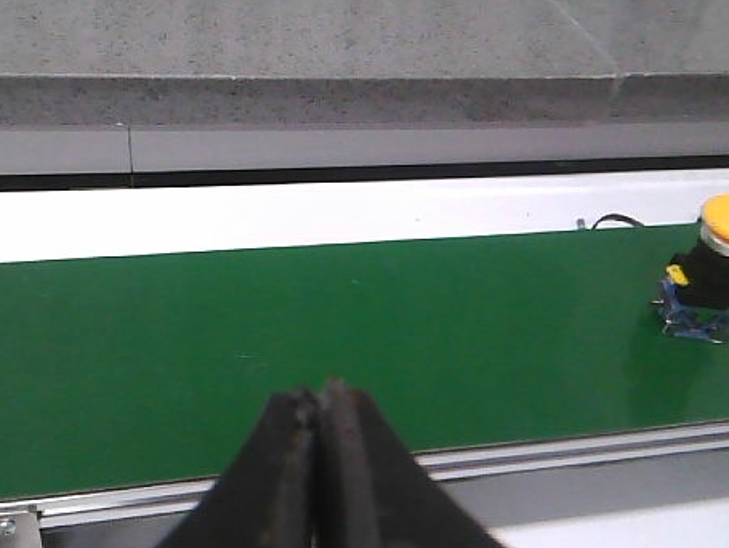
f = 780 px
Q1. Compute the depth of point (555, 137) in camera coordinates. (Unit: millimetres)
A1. 661 mm

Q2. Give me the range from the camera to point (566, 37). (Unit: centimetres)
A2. 65.9 cm

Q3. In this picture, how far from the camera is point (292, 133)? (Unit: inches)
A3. 23.6 in

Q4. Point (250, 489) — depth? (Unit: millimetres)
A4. 85 mm

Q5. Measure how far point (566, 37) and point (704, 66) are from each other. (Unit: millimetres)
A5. 109 mm

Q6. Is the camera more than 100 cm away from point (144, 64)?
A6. No

